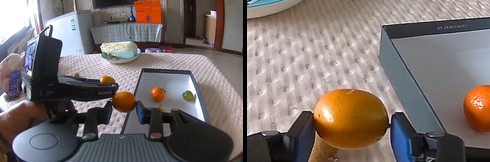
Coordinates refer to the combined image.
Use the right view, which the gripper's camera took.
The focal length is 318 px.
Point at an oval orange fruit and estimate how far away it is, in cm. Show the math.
Location: (351, 119)
Endpoints: (351, 88), (351, 149)
Span in pixels = 149 − 88 = 61 px
Actual span ≈ 2.8 cm
Distance = focal length × actual span / span in pixels = 318 × 2.8 / 61 = 14.6 cm
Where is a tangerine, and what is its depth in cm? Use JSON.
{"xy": [486, 108], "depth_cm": 22.1}
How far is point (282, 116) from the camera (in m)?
0.252
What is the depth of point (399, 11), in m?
0.420
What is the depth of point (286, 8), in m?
0.384
